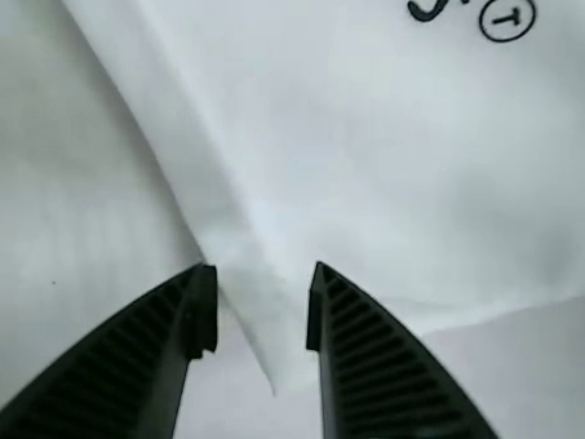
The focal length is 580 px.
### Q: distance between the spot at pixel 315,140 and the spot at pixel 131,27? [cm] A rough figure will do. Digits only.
6

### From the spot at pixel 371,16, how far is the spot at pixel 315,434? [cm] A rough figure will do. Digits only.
13

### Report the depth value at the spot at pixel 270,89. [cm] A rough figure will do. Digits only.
15

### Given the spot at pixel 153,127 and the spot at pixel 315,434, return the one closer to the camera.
spot at pixel 153,127

